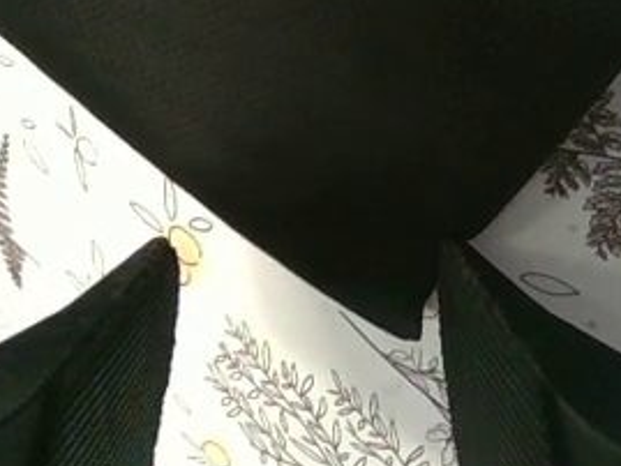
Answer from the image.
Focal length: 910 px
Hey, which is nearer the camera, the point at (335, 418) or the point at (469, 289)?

The point at (469, 289)

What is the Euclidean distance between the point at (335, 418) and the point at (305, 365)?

13 mm

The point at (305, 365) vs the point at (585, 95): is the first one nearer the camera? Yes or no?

No

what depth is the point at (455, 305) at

132 mm

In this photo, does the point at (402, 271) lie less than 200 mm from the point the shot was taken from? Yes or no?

Yes

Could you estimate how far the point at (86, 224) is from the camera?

215 mm

